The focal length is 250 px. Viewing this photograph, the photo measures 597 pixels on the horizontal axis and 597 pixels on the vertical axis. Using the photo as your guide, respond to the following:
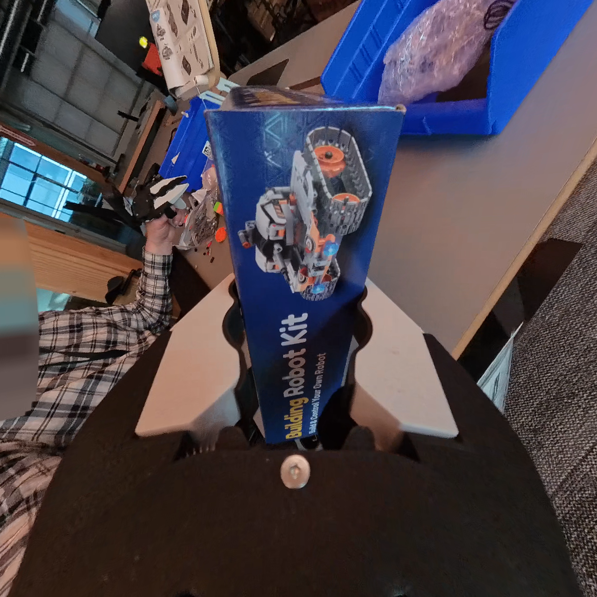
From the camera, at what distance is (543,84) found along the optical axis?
0.239 m

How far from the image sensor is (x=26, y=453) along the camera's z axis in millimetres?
359

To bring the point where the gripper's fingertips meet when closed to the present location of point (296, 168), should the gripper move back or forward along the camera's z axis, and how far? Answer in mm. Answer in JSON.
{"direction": "back", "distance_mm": 77}

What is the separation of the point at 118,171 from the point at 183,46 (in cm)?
275.4

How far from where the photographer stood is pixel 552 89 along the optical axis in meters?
0.232

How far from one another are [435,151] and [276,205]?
309 mm

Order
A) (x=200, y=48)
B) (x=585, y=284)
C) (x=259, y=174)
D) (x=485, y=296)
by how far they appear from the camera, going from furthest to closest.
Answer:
(x=585, y=284)
(x=200, y=48)
(x=485, y=296)
(x=259, y=174)

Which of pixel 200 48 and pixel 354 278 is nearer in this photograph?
pixel 354 278

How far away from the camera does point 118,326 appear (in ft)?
2.036

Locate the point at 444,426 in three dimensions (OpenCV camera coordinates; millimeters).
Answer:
(36, 31, 62)

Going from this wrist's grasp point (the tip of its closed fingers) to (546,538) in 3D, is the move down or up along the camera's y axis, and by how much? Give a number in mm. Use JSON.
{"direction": "down", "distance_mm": 58}

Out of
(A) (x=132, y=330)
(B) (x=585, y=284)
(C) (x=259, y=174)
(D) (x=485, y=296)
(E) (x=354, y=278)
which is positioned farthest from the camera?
(B) (x=585, y=284)

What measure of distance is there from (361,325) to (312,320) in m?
0.023

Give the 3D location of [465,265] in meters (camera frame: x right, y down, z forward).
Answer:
(0.160, -0.031, 0.240)

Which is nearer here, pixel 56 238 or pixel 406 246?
pixel 406 246

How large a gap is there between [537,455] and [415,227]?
2.613 feet

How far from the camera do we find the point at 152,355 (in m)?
0.081

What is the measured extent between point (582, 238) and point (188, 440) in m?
1.098

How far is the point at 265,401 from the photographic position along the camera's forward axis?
0.142m

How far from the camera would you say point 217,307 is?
0.333 feet

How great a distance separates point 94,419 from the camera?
0.063 metres

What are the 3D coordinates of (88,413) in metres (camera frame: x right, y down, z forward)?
(-0.369, 0.202, 0.439)

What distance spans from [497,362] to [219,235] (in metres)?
0.620

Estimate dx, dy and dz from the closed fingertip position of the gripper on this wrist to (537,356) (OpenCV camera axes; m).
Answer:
(0.687, 0.181, 0.569)

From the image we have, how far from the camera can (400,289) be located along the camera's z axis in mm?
277

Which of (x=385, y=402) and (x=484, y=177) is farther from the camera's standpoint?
(x=484, y=177)

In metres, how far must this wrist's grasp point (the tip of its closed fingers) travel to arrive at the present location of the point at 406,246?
0.188
